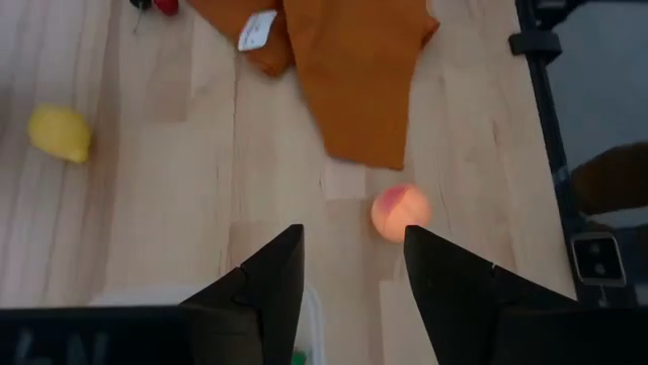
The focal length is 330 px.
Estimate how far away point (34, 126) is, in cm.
28.9
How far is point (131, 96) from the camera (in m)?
0.34
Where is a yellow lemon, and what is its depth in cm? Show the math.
Location: (59, 131)
Edges: (53, 155), (67, 108)
Size in pixels = √((67 - 53)² + (155 - 108)²) = 49 px
True size ≈ 4.5 cm
Distance from the camera = focal length × true size / size in pixels = 330 × 4.5 / 49 = 30.3 cm
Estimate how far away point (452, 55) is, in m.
0.38
